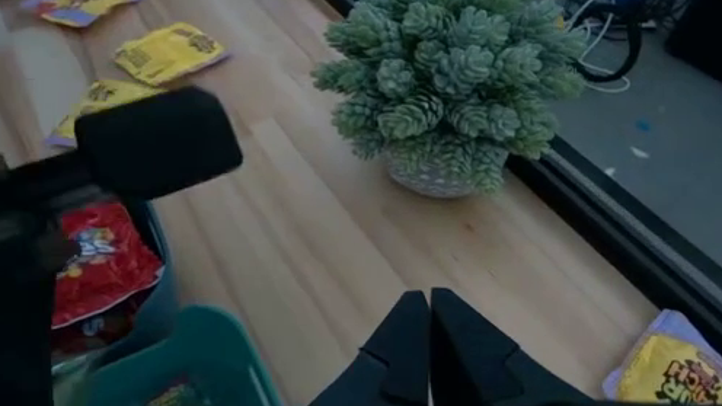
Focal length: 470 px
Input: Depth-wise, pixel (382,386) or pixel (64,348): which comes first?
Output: pixel (382,386)
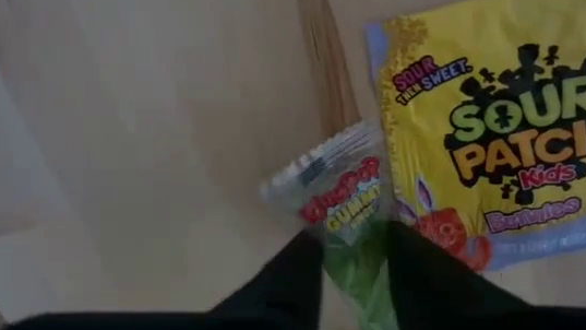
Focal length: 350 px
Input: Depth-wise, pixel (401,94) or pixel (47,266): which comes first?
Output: pixel (401,94)
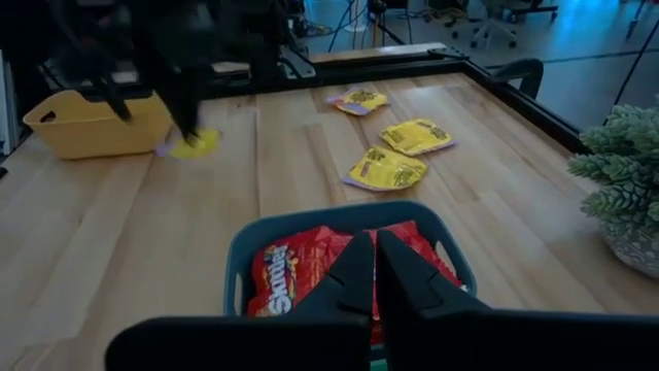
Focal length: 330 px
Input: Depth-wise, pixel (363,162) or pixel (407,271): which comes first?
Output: pixel (407,271)
